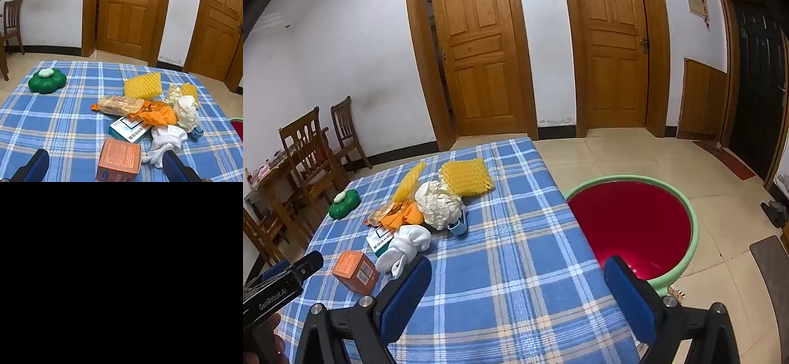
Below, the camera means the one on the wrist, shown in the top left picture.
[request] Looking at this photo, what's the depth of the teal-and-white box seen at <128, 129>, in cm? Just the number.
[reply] 24.2
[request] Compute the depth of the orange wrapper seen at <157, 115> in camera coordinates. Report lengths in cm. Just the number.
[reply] 23.9
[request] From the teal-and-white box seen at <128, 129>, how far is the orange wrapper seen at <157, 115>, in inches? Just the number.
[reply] 2.1
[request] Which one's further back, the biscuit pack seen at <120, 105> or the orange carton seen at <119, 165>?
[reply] biscuit pack
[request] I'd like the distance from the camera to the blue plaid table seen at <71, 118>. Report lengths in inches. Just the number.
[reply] 11.0
